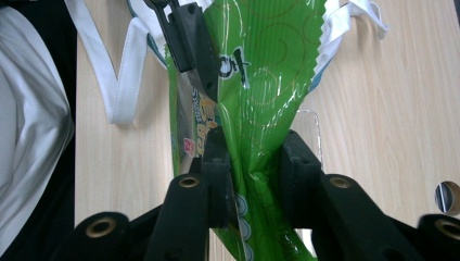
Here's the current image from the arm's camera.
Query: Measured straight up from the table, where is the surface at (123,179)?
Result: ~0.0 cm
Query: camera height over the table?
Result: ~31.4 cm
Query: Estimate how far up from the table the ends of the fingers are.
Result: ~20.4 cm
